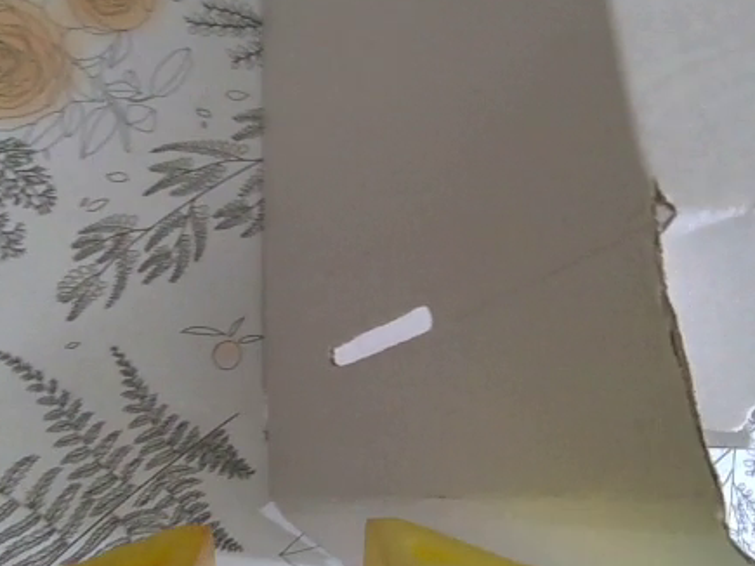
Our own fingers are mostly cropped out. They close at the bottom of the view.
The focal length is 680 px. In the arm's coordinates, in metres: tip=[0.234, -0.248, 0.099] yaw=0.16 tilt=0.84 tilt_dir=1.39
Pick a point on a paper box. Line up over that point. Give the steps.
Paper box: pixel (547, 103)
Spot straight below the gripper: (174, 549)
Error right in the image ≈ 0.027 m
Error up in the image ≈ 0.058 m
Image right, in the arm's axes = (cos(yaw), sin(yaw)) = (cos(0.16), sin(0.16)) = (0.987, 0.159)
Image up, in the arm's axes = (-sin(yaw), cos(yaw)) = (-0.159, 0.987)
Move = error right × image right + error up × image up = 0.027 × (0.987, 0.159) + 0.058 × (-0.159, 0.987) = (0.017, 0.062) m
New position = tip + move = (0.234, -0.248) + (0.017, 0.062) = (0.251, -0.186) m
Distance to move = √(0.017² + 0.062²) = 0.064 m
Lined up before the move (within 0.02 m)? 0.064 ≥ 0.02, so no
